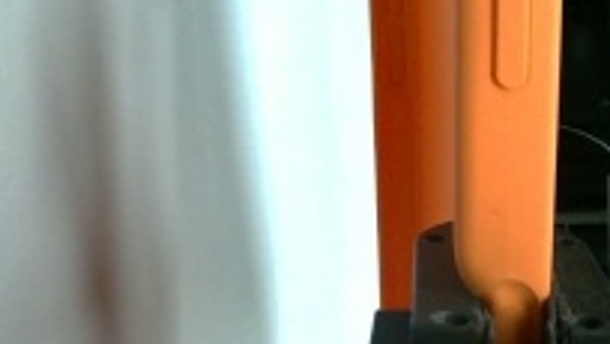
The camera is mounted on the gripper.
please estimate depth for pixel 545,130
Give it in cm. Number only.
6.9
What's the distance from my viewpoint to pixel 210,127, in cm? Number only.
17.9
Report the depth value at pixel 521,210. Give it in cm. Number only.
7.1
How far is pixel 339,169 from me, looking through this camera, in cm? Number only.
24.1
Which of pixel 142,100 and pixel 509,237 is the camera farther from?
pixel 142,100
